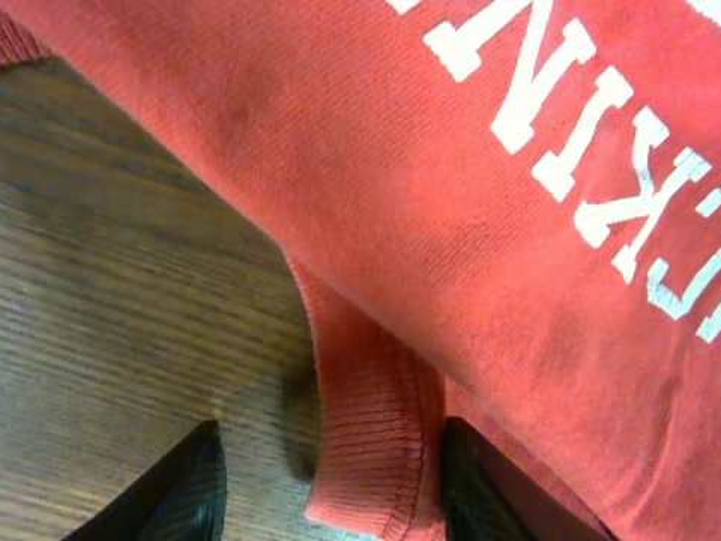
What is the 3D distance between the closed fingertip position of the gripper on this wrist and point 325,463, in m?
0.004

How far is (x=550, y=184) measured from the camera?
0.321ft

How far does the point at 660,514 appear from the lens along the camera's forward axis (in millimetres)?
120

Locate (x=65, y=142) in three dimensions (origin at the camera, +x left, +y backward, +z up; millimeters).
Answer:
(54, -87, 24)

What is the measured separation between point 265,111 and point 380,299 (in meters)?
0.038

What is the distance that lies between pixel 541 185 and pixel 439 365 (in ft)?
0.133

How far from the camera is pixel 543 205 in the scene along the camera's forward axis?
9.8cm

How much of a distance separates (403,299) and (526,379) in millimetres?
33

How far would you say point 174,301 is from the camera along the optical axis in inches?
3.70

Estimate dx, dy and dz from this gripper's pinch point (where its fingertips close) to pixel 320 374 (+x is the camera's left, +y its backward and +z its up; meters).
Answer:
(0.002, -0.001, 0.013)

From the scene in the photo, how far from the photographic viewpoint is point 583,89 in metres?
0.099

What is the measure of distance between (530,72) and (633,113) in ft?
0.091

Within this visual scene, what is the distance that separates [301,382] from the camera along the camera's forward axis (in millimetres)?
101

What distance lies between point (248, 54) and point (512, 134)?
5.0cm

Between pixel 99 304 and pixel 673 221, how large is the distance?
4.84 inches

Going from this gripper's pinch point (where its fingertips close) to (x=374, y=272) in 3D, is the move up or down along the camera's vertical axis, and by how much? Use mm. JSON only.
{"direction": "up", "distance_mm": 34}

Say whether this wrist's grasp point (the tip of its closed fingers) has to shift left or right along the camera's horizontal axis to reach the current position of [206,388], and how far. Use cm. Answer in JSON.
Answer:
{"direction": "left", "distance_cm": 2.6}

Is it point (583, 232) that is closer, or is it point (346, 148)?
point (346, 148)

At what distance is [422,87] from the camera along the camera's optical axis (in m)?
0.083

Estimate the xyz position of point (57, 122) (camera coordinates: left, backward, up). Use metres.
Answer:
(0.056, -0.086, 0.027)

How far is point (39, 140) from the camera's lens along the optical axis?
8.6cm

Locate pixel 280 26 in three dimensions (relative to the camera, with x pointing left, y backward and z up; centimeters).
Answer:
(1.2, -7.2, 3.6)

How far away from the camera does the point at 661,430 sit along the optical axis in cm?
11.7
